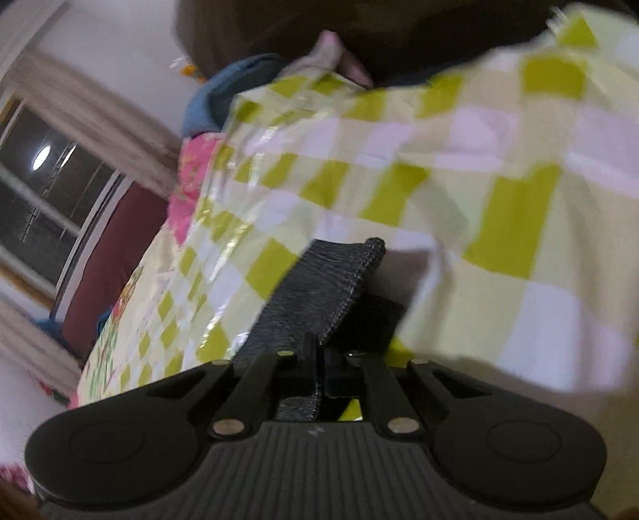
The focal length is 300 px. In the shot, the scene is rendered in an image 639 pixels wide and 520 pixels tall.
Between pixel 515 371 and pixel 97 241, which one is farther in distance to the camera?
pixel 97 241

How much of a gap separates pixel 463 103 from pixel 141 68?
2340mm

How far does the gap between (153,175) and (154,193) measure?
5.25 inches

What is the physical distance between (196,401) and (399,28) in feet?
1.646

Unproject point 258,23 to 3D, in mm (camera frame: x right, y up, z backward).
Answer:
(-132, 571, -508)

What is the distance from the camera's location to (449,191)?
16.7cm

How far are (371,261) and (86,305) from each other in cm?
252.7

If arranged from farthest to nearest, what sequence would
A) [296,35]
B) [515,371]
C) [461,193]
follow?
[296,35], [461,193], [515,371]

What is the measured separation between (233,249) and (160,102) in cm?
211.3

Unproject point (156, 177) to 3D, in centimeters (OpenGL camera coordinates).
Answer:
(-110.9, 64.7, -180.0)

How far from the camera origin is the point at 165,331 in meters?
0.503

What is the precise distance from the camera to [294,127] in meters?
0.384

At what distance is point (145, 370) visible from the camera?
0.488 meters

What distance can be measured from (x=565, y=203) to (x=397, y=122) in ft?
0.602

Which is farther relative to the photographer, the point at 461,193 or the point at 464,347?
the point at 461,193

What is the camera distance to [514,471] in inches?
1.42

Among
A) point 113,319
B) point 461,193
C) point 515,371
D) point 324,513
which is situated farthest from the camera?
point 113,319

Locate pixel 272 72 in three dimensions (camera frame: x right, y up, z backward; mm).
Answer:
(-87, 398, -503)

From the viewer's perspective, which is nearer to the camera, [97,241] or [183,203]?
[183,203]

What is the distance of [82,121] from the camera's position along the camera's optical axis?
4.712 feet

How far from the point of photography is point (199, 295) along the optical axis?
0.431m

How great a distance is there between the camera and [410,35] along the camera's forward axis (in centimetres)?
32.8

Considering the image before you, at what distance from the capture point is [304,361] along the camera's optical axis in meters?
0.102
